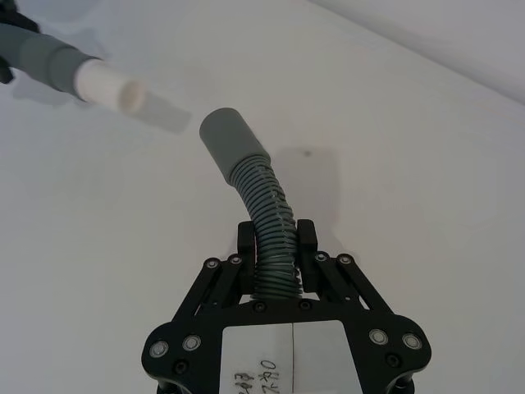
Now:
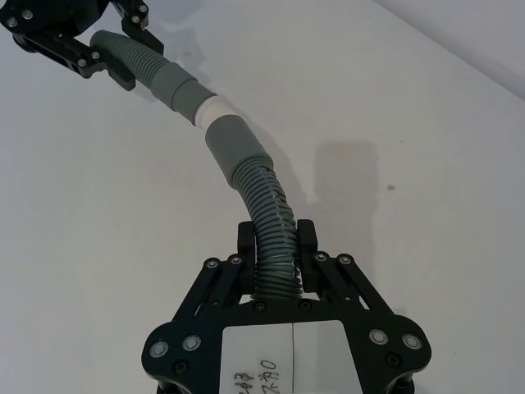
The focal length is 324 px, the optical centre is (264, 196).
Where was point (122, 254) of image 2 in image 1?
[19, 276]
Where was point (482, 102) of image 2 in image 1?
[389, 61]
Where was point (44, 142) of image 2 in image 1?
out of view
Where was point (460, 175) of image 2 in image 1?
[378, 132]
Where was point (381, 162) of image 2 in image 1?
[298, 132]
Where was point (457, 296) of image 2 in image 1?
[391, 253]
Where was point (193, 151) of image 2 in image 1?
[96, 149]
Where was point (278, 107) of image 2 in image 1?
[186, 92]
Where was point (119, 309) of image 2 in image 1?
[18, 341]
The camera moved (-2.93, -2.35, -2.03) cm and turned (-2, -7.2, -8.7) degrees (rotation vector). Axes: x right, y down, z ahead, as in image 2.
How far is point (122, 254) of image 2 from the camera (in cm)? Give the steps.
Match in image 1: (19, 276)
Lens distortion: small
Corrected for the turn = (19, 276) rotated by (2, 7.2, 8.7) degrees = (71, 226)
Parallax in x = 71 - 122 = -51 px
Pixels from centre = 71 - 264 = -193 px
Depth = (focal length · move right - pixels from centre · move ahead) / parallax = (324 · (-2.93) - (-193) · (-2.03)) / (-51) = (-949.32 - 391.79) / (-51) = -1341.11 / (-51) = 26.3 cm
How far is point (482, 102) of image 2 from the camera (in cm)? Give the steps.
Match in image 1: (389, 61)
Lens distortion: small
Corrected for the turn = (389, 61) rotated by (2, 7.2, 8.7) degrees = (463, 64)
Parallax in y = 64 - 102 = -38 px
Pixels from centre = 64 - 196 = -132 px
Depth = (focal length · move down - pixels from centre · move ahead) / parallax = (324 · (-2.35) - (-132) · (-2.03)) / (-38) = (-761.4 - 267.96) / (-38) = -1029.36 / (-38) = 27.1 cm
